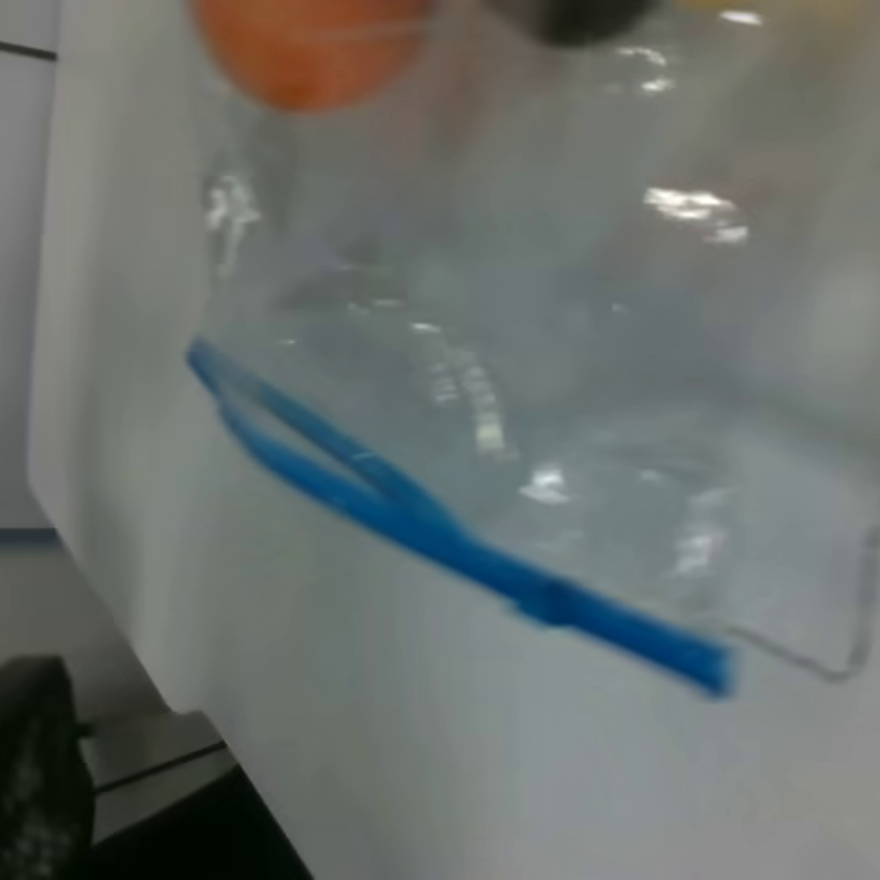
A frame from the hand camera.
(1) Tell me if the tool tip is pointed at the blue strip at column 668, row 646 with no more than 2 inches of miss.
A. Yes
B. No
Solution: B
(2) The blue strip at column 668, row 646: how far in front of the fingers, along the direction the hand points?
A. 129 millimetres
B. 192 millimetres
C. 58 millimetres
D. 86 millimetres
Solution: A
